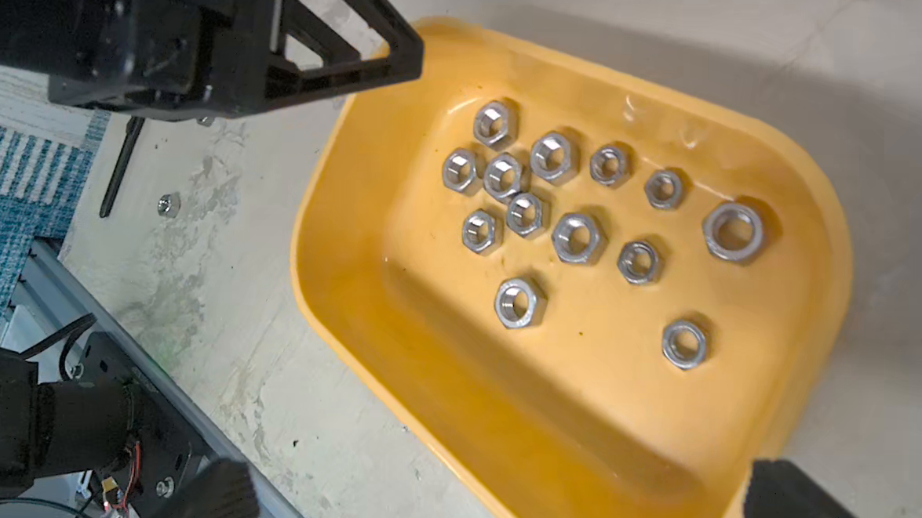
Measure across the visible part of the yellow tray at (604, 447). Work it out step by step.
True span: about 16.3 cm
Opposite edges: (468, 485), (655, 85)
Span in pixels = sqrt((655 - 468)^2 + (485 - 85)^2) = 442 px
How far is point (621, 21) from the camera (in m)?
0.29
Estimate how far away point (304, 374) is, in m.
0.36
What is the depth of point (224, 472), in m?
0.09
